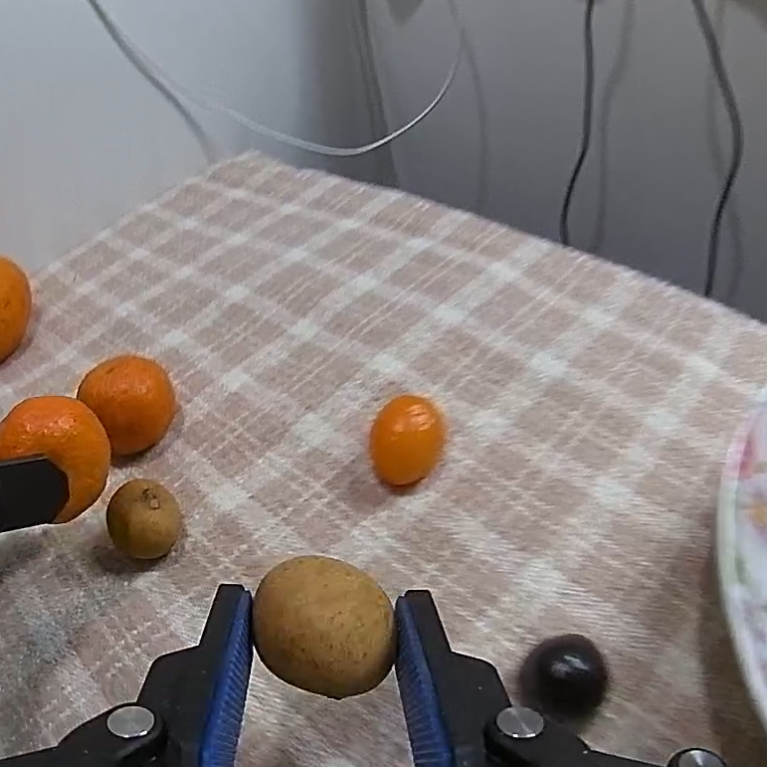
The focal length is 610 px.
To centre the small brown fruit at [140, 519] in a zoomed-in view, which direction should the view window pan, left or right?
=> Left
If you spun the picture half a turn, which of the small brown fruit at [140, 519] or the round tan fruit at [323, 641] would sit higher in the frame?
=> The round tan fruit
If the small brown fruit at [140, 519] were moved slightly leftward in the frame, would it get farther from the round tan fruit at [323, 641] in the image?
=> Yes
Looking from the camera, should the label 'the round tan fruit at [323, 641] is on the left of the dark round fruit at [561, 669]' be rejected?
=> No
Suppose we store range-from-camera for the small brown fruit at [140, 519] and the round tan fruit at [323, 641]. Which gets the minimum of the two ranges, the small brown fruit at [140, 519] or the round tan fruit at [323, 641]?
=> The round tan fruit
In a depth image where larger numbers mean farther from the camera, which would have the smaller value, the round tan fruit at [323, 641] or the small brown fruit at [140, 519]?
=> The round tan fruit
